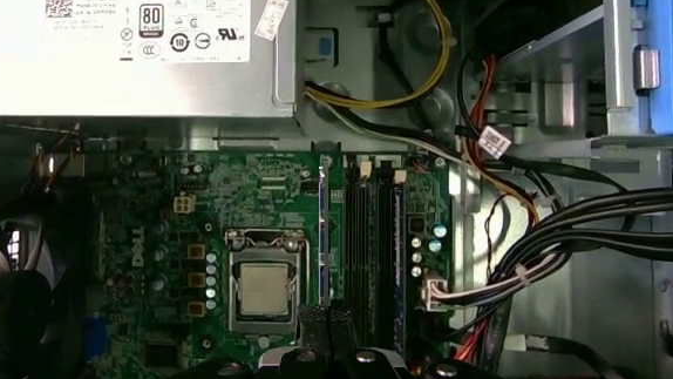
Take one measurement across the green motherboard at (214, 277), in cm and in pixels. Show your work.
Physical size ~ 20.7 cm
Endpoints: (97, 277), (420, 279)
Size in the image = sqrt((420 - 97)**2 + (279 - 277)**2) = 323 px
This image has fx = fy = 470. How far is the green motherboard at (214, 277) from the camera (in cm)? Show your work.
Depth = focal length * physical size / size in the image = 470 * 20.7 / 323 = 30.1 cm
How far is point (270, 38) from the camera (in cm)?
16.2
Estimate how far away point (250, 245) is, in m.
0.296
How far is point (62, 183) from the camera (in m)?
0.262
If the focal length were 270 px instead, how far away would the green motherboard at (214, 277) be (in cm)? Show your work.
Depth = focal length * physical size / size in the image = 270 * 20.7 / 323 = 17.3 cm
